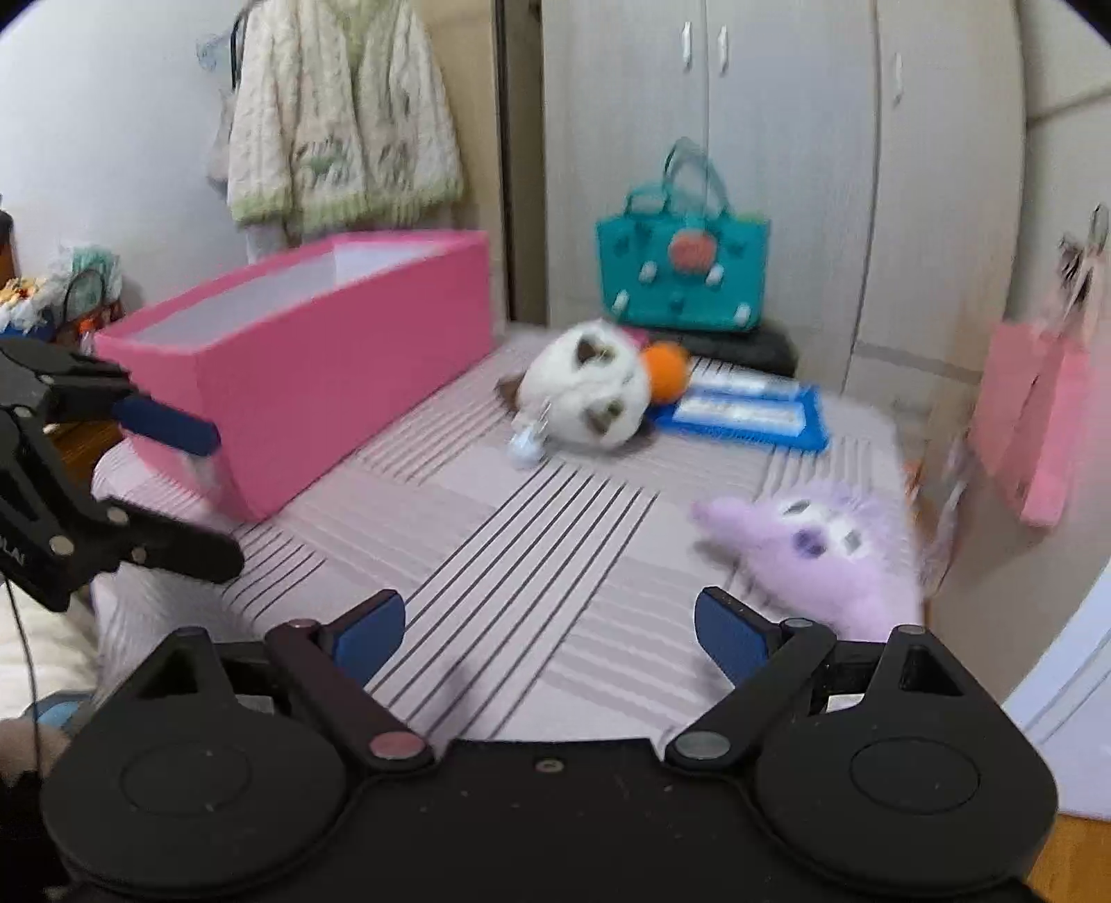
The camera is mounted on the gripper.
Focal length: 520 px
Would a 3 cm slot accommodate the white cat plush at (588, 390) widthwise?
no
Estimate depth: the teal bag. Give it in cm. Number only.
83.6
